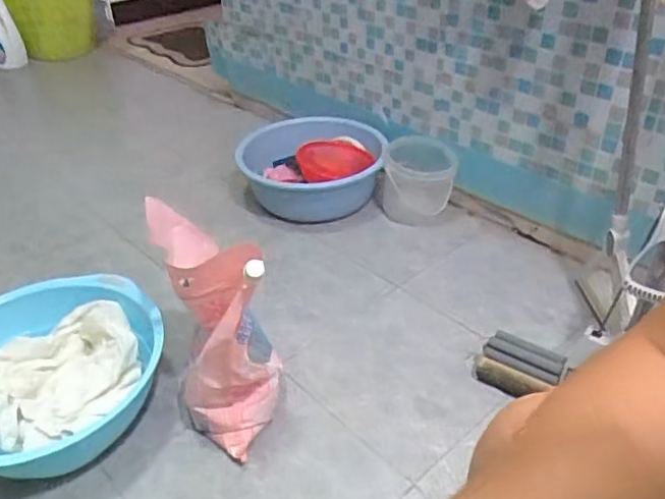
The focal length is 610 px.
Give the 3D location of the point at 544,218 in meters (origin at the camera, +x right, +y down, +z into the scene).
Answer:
(0.434, -0.064, 1.257)

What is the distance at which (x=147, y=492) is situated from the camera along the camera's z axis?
84.0cm

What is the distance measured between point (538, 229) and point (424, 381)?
1.512 ft

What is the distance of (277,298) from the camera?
114.6 centimetres

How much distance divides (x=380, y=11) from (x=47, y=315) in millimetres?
883

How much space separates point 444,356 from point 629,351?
753 millimetres

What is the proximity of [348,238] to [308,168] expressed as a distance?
0.775 feet

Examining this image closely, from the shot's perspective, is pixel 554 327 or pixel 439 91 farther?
pixel 439 91

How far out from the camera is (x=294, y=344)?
3.486 ft

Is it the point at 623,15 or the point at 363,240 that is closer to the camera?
the point at 623,15

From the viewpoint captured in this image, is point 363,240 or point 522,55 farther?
point 363,240

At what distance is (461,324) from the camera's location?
110.3 centimetres

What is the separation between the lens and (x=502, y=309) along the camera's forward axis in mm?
1155

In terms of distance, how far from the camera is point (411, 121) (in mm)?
1442

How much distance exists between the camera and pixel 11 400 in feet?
2.908

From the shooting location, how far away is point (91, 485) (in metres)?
0.854

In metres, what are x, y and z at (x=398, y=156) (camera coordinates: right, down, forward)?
(0.148, -0.208, 1.367)

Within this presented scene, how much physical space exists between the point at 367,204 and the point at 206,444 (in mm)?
693

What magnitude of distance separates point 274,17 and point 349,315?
91.1cm

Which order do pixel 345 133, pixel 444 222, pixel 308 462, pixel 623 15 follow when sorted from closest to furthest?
pixel 308 462
pixel 623 15
pixel 444 222
pixel 345 133

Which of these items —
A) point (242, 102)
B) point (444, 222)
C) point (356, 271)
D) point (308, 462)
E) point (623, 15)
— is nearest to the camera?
point (308, 462)

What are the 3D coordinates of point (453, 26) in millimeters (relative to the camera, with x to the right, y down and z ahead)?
(238, -436, 1202)

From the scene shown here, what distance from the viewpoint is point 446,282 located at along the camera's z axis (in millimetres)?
1219
